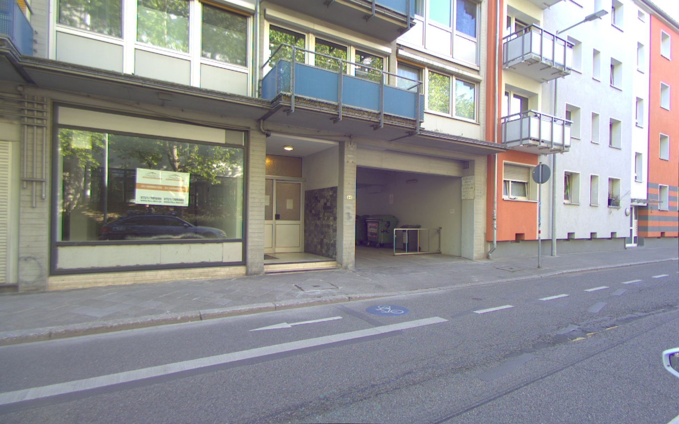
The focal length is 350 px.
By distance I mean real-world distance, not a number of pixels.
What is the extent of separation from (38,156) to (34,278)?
2.10 metres

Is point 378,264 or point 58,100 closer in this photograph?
point 58,100

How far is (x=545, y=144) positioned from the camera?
12.2 meters

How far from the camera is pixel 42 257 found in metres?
6.31

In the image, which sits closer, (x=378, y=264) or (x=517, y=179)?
(x=378, y=264)

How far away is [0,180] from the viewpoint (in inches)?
238

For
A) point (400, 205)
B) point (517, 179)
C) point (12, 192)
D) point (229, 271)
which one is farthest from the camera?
point (400, 205)

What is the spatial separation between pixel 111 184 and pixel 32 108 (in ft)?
46.3

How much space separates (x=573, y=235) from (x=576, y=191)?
1.90 meters

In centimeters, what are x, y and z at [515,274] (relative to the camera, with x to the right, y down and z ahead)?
(477, 159, 959)

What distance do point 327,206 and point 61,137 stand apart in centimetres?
639

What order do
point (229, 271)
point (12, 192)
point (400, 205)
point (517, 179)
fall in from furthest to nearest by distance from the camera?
point (400, 205) > point (517, 179) > point (229, 271) > point (12, 192)

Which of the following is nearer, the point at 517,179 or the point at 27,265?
the point at 27,265

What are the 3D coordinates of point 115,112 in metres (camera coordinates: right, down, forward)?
(-4.46, -1.93, 6.86)

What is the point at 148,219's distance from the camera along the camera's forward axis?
19.4 meters

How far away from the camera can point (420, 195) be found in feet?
47.6

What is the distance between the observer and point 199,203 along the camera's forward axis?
14.7 metres

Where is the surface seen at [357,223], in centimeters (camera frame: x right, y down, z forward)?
(75, 39, 1656)

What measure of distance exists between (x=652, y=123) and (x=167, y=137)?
24151mm

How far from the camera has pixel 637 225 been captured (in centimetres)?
1893

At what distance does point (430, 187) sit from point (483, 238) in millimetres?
2895

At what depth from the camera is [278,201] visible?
11.3 metres

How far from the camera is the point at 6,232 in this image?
6104 mm
